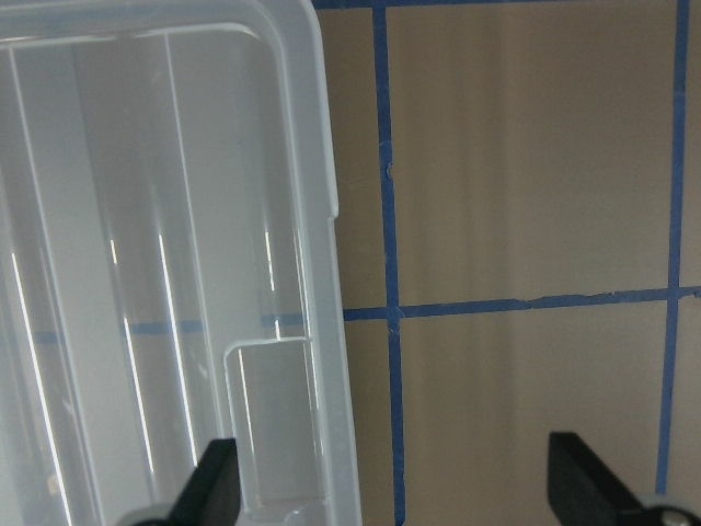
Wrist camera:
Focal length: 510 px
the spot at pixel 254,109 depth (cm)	38.7
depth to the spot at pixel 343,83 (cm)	38.7
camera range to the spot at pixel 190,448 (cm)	42.9
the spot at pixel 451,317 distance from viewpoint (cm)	42.4
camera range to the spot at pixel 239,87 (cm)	38.3
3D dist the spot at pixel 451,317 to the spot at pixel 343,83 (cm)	20.7
